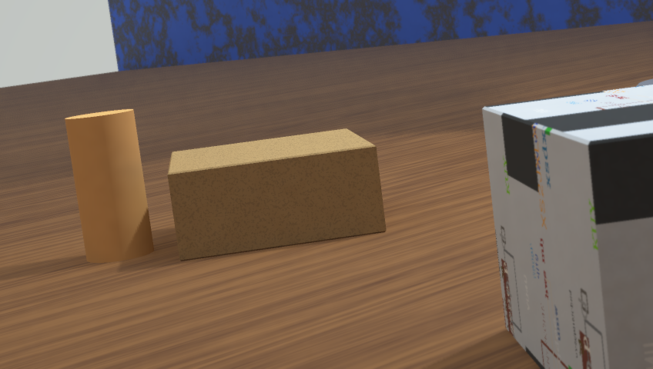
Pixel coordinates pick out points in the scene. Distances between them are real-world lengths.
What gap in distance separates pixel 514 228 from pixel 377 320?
0.090 meters

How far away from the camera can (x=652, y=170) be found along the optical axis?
0.903 feet

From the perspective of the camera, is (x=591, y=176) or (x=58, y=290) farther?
(x=58, y=290)

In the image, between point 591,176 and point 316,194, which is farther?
point 316,194

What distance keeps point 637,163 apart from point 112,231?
403mm

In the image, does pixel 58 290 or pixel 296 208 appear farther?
pixel 296 208

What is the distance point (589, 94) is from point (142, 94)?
2344 millimetres

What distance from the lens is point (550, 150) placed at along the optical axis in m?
0.310

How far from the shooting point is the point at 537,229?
0.338 m

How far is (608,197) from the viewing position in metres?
0.276

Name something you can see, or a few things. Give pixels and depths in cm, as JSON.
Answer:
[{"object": "box", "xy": [275, 193], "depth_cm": 61.2}]

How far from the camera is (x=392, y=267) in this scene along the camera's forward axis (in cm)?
53.3

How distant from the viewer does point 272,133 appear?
1286 millimetres

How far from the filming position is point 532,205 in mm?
341

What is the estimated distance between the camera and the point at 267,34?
15.453ft

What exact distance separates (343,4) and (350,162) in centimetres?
377.3

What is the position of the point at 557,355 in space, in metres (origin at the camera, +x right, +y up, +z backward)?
(0.065, -0.048, -0.335)

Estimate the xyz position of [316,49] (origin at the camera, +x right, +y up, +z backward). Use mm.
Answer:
(-39, 509, -4499)
